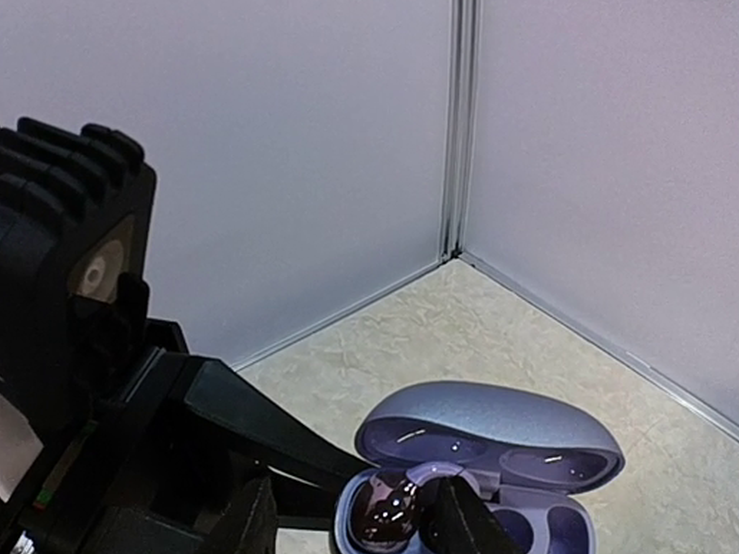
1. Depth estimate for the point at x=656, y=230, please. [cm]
Approximately 55.1 cm.
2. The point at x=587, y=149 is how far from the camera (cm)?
59.1 cm from the camera.
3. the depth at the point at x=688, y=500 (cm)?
Around 44.8 cm.
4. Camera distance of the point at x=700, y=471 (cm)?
That's 47.5 cm.
